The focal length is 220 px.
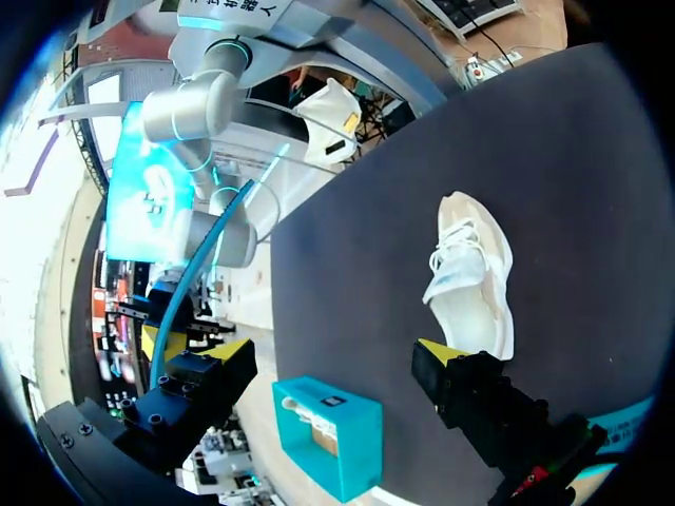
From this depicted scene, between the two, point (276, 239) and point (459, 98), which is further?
point (276, 239)

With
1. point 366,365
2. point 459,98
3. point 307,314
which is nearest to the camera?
point 459,98

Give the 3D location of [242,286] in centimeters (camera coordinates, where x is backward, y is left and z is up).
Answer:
(-455.5, 202.8, -60.9)

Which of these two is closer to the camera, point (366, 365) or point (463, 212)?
point (463, 212)

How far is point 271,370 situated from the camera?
3.210m

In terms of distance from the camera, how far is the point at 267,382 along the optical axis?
3.322m

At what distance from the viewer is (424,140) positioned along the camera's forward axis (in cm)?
41.2

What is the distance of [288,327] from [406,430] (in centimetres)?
60.6

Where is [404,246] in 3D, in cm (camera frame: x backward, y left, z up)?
(-45.0, -14.5, 2.5)

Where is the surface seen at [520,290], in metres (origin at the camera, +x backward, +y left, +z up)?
(-0.252, -0.284, -0.049)

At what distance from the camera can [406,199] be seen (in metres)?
0.452

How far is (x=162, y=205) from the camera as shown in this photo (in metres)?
1.065

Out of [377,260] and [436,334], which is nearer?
[436,334]

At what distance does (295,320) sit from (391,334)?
1.472 feet

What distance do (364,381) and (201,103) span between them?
0.691 m

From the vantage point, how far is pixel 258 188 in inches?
163.69

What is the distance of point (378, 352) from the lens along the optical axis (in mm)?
480

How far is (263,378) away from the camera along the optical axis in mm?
3524

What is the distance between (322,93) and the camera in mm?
1197

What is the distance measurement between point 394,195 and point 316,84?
6.453 ft

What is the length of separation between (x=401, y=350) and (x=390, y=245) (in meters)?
0.230

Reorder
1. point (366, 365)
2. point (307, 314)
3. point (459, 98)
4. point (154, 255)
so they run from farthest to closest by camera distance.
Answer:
1. point (154, 255)
2. point (307, 314)
3. point (366, 365)
4. point (459, 98)

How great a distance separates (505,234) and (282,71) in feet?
2.179
